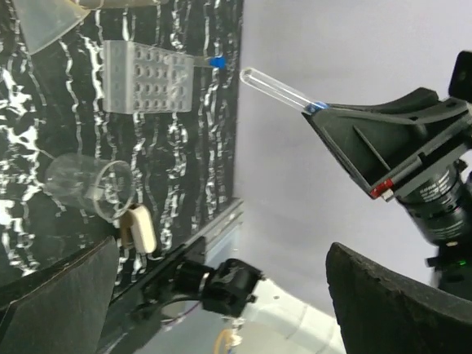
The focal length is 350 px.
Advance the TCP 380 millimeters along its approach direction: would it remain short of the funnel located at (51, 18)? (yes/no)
no
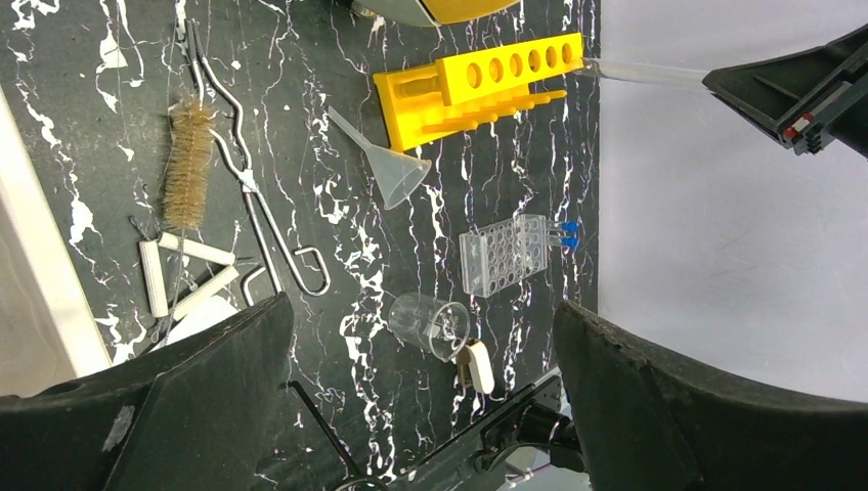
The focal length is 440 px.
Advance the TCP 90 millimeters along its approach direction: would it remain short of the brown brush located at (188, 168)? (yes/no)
yes
